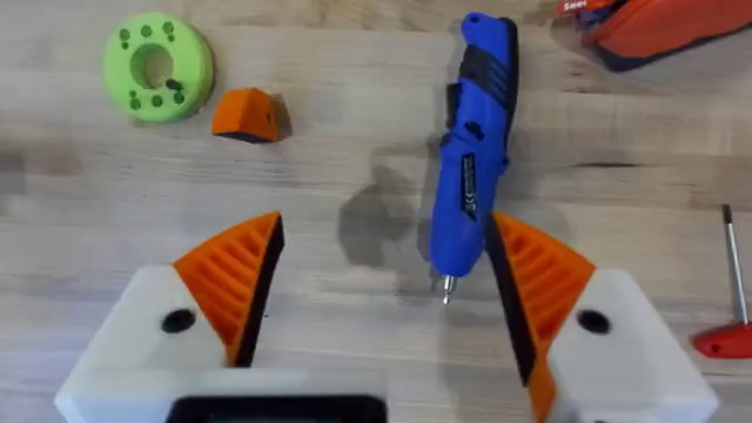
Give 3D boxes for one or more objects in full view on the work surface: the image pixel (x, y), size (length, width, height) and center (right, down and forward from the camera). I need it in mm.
orange plastic block: [247, 114]; [39, 28, 87]; [-93, -71, 330] mm
green plastic ring: [126, 52]; [90, 87, 21]; [-180, -120, 365] mm

